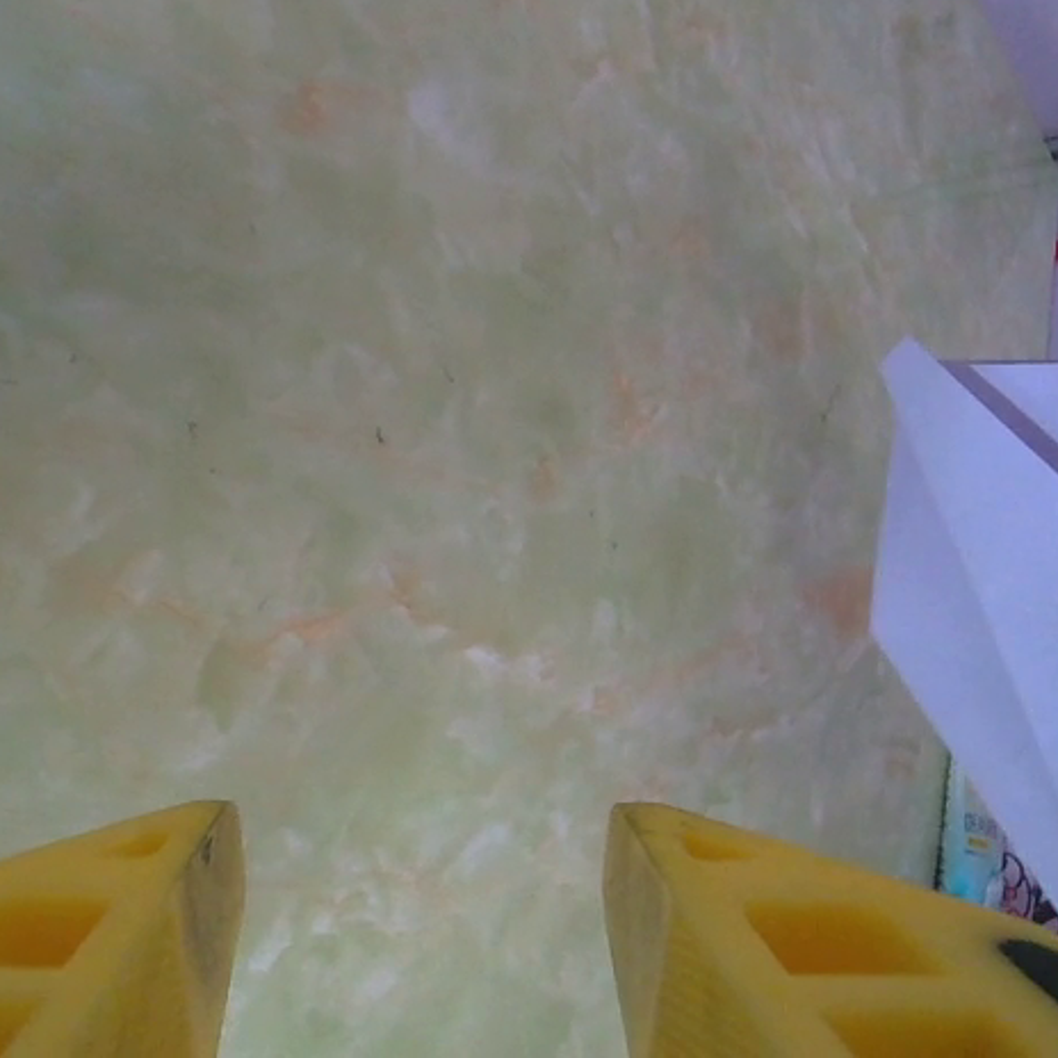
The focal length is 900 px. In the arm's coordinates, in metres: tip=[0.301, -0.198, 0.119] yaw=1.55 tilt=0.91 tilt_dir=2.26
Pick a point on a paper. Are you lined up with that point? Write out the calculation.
Paper: pixel (1008, 580)
Where the gripper would land if lowered vertically: (40, 673)
Offset right in the image: about 0.226 m
Offset up in the image: about 0.016 m
Image right, in the arm's axes = (cos(yaw), sin(yaw)) = (cos(1.55), sin(1.55)) = (0.021, 1.000)
Image up, in the arm's axes = (-sin(yaw), cos(yaw)) = (-1.000, 0.021)
Move = offset right * image right + offset up * image up = 0.226 * (0.021, 1.000) + 0.016 * (-1.000, 0.021) = (-0.011, 0.226) m
New position = tip + move = (0.301, -0.198) + (-0.011, 0.226) = (0.290, 0.028) m
Length of the move = sqrt((-0.011)^2 + 0.226^2) = 0.226 m
Lined up (within 0.02 m)? 0.226 >= 0.02, so no
